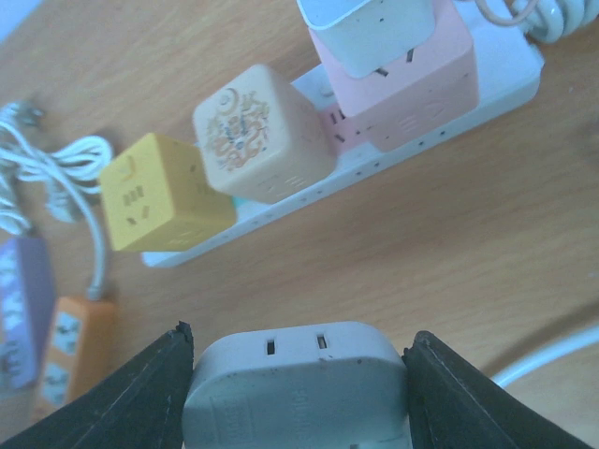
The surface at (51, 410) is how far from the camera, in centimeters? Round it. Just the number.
34
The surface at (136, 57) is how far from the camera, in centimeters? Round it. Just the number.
38
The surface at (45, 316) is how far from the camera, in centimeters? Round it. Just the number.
39
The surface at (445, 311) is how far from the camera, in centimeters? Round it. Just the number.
22
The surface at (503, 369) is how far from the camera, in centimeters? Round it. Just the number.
20
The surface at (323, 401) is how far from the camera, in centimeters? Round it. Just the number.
9
